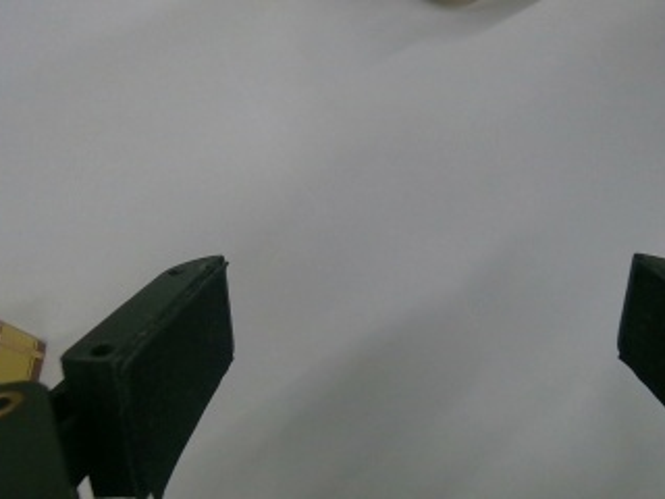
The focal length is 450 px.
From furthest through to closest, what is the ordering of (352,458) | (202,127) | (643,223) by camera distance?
1. (202,127)
2. (643,223)
3. (352,458)

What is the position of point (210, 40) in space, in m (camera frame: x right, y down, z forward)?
(-0.060, -0.104, 0.231)

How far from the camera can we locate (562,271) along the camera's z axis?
0.14 metres

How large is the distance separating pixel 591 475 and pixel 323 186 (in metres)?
0.13

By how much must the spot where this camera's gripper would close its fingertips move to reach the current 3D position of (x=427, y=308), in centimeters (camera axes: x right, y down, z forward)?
(1.0, 1.2, 3.3)

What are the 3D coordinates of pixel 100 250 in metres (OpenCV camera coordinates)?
(-0.085, 0.000, 0.175)

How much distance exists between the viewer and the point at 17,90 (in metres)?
0.23

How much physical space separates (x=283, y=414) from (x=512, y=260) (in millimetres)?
89

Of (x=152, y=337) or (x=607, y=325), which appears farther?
(x=607, y=325)

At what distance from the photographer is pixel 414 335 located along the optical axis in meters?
0.14

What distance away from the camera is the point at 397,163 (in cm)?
17.6

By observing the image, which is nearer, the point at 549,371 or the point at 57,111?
the point at 549,371

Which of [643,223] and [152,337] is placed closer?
[152,337]

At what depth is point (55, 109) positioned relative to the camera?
219 millimetres

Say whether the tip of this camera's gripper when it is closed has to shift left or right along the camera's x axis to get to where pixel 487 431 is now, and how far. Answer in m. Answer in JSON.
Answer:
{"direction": "right", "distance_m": 0.023}

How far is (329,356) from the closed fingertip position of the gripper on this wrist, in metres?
0.04

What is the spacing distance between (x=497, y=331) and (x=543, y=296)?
0.02 meters

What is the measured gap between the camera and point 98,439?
0.07m

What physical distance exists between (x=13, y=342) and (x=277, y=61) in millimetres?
154

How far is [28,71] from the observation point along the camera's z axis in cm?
23.6

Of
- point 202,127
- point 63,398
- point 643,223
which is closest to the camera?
point 63,398

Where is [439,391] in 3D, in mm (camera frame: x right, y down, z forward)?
(32, 42, 131)

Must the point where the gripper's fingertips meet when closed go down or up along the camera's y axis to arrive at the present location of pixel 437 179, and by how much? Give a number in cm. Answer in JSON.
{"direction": "up", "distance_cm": 3.4}

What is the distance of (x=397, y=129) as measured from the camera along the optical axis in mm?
185

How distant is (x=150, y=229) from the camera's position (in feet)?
0.58

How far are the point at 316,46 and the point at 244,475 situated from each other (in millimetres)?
185

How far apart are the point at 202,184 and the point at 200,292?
109 mm
